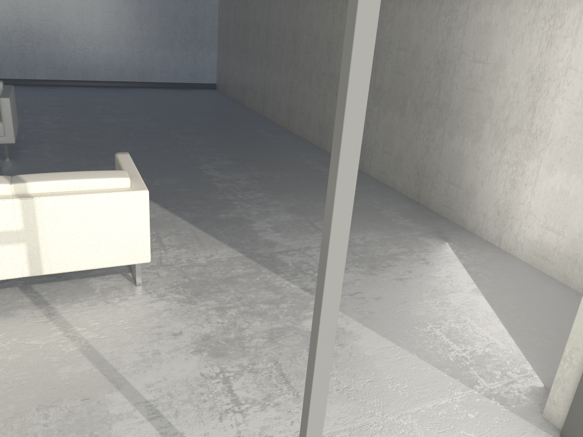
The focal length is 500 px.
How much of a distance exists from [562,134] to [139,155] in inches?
159

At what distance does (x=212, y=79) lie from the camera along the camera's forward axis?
1016 cm

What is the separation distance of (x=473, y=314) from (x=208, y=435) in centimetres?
172

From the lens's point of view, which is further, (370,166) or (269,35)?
(269,35)

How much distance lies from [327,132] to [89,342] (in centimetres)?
436

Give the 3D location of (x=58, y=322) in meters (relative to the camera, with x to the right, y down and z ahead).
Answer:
(-1.17, 0.52, 2.55)

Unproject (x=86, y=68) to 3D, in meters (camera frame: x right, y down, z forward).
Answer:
(-3.71, -2.72, 9.15)

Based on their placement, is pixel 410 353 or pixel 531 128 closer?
pixel 410 353

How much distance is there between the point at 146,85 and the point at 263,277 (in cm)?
760

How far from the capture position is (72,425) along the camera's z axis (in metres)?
1.95

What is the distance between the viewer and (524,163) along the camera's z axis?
3.61m

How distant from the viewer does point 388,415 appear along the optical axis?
7.00 ft

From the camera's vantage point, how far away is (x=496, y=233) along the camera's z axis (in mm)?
3900

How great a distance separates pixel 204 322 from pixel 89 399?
0.71 meters

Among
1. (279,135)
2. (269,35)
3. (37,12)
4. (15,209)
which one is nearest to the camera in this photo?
(15,209)

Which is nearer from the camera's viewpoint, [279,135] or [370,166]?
[370,166]

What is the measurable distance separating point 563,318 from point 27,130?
5.90 m

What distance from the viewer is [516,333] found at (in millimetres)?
2791

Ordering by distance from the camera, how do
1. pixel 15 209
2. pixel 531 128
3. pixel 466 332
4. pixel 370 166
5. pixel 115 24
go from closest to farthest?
pixel 15 209 → pixel 466 332 → pixel 531 128 → pixel 370 166 → pixel 115 24

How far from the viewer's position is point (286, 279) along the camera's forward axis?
3157mm

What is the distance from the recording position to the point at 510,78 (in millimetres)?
3656

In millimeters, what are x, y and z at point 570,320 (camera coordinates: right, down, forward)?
(1645, 599, 2974)

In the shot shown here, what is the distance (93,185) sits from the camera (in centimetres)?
266
